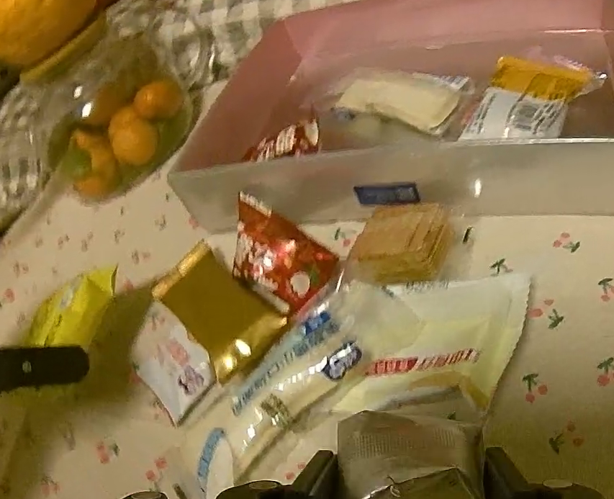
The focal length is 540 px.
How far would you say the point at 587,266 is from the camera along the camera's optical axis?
8.24 inches

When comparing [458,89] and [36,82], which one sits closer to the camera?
[458,89]

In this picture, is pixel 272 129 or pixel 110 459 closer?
pixel 110 459

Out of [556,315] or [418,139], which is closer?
[556,315]

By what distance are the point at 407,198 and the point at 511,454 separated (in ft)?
0.432

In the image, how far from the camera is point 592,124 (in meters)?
0.265

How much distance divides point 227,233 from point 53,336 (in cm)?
12.0

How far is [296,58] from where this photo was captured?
0.427m

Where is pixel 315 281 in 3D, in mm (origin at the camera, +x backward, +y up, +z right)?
(-246, -14, 4)

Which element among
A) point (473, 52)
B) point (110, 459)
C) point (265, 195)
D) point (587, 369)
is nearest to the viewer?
point (587, 369)

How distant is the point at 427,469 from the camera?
0.391 ft

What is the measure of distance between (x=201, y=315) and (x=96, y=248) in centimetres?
16.5

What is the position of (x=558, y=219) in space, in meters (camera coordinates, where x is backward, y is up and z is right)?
(-0.231, 0.017, 0.116)

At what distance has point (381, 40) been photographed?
39.9cm

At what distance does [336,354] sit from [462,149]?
4.05 inches

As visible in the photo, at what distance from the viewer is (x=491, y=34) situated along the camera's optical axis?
363 millimetres

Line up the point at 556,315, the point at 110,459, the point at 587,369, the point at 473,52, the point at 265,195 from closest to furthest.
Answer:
the point at 587,369, the point at 556,315, the point at 110,459, the point at 265,195, the point at 473,52

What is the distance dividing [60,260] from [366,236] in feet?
0.889

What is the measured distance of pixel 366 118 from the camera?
1.102ft

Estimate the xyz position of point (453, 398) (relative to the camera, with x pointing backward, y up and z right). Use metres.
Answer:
(-0.175, -0.051, 0.050)

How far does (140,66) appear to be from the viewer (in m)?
0.415

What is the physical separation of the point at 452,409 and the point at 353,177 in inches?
4.87

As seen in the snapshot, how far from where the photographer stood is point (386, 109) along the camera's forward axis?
31.3 centimetres
